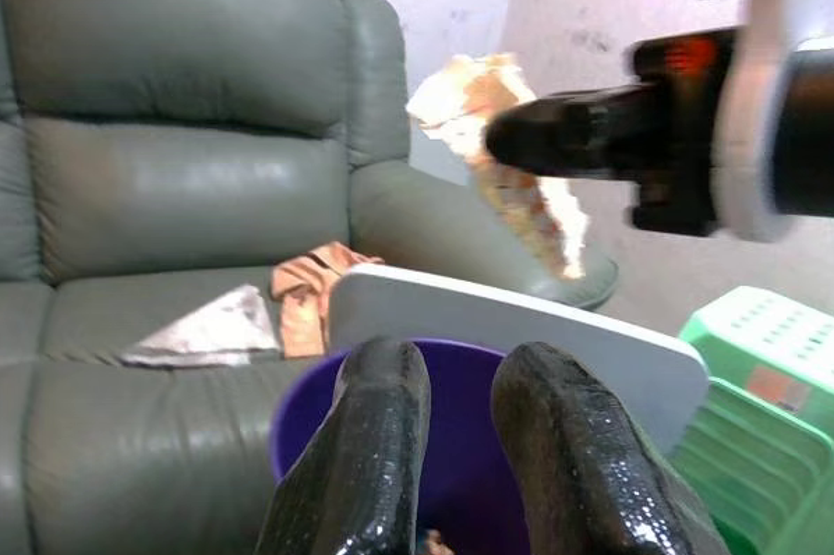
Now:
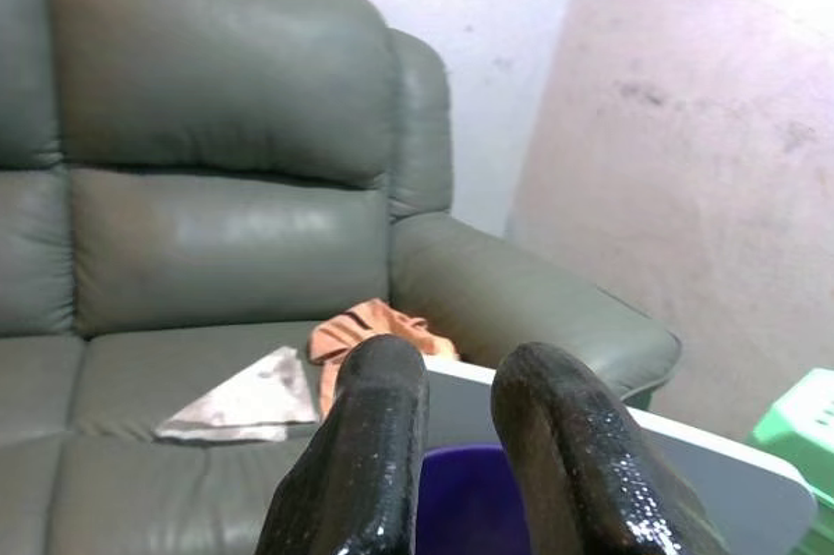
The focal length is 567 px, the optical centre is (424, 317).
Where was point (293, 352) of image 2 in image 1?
[255, 289]
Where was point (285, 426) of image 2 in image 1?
[247, 353]
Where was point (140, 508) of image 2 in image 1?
[109, 417]
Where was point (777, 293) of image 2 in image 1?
hidden
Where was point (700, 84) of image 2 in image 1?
[642, 29]
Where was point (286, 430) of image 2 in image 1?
[249, 356]
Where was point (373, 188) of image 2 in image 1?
[329, 137]
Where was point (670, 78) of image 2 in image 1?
[614, 25]
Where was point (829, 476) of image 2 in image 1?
[737, 368]
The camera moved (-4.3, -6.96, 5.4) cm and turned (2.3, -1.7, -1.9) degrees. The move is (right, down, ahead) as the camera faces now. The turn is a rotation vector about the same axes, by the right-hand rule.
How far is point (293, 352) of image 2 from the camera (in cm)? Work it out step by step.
Same point in image 1: (255, 289)
Lens distortion: small
Without the rotation = (255, 289) rotated by (-2.3, 1.7, 1.9) degrees = (274, 307)
Disparity in y = 307 - 352 = -45 px
Pixels from centre = 307 - 317 = -10 px
Depth = (focal length × move down - pixels from centre × move ahead) / disparity = (567 × (-6.96) - (-10) × 5.4) / (-45) = (-3946.32 - (-54)) / (-45) = -3892.32 / (-45) = 86.5 cm
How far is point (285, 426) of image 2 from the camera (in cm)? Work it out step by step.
Same point in image 1: (247, 353)
Lens distortion: small
Without the rotation = (247, 353) rotated by (-2.3, 1.7, 1.9) degrees = (263, 370)
Disparity in y = 370 - 426 = -56 px
Pixels from centre = 370 - 317 = 53 px
Depth = (focal length × move down - pixels from centre × move ahead) / disparity = (567 × (-6.96) - 53 × 5.4) / (-56) = (-3946.32 - 286.2) / (-56) = -4232.52 / (-56) = 75.6 cm
